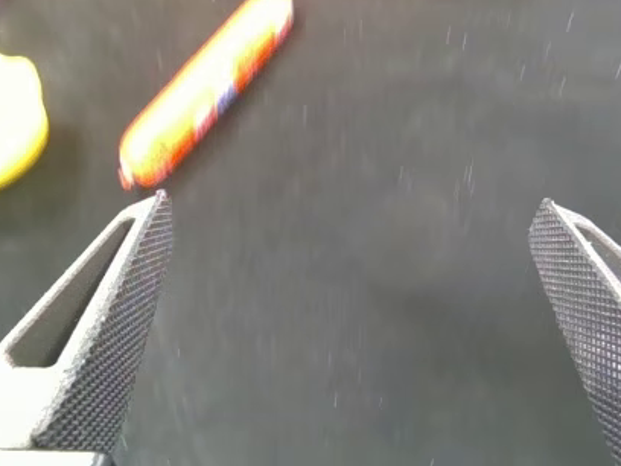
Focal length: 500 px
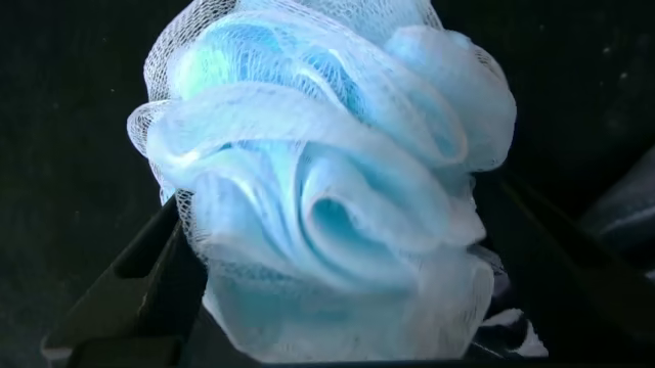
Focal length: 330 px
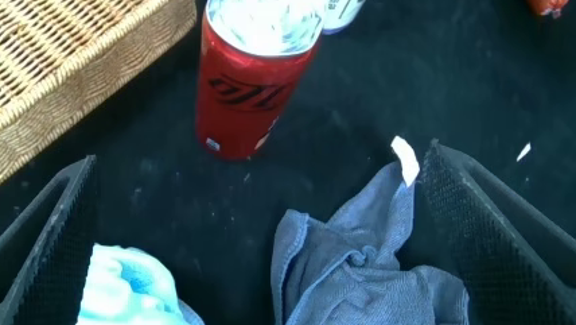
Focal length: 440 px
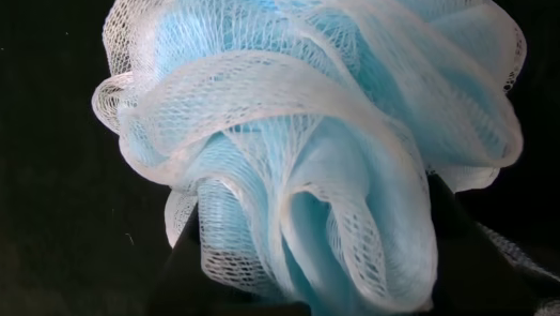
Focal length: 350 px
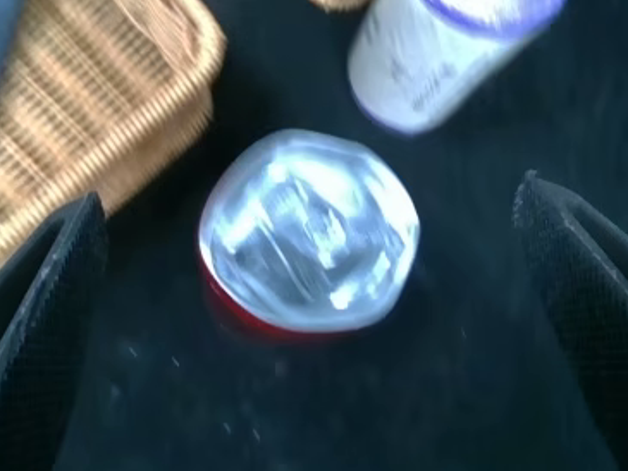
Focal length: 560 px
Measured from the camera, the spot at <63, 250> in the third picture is 87 mm away.
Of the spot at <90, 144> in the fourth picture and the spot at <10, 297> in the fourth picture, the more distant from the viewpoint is the spot at <10, 297> in the fourth picture.
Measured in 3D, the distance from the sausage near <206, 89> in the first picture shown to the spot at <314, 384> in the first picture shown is 183 mm.
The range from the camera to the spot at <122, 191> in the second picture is 188 mm.
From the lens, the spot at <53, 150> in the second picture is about 181 mm away.
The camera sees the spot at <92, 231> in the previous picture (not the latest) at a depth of 205 mm.
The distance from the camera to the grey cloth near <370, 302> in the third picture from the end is 271 mm.
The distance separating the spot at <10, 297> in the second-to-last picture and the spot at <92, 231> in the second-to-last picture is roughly 102 mm.
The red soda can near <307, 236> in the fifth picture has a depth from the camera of 144 mm.
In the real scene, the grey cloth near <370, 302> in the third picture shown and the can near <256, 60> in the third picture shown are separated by 164 mm, point to point.
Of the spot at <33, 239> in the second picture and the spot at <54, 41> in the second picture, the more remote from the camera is the spot at <33, 239> in the second picture.
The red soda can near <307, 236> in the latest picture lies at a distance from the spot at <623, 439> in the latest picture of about 79 mm.
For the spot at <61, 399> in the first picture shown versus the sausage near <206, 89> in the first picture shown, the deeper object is the sausage near <206, 89> in the first picture shown.
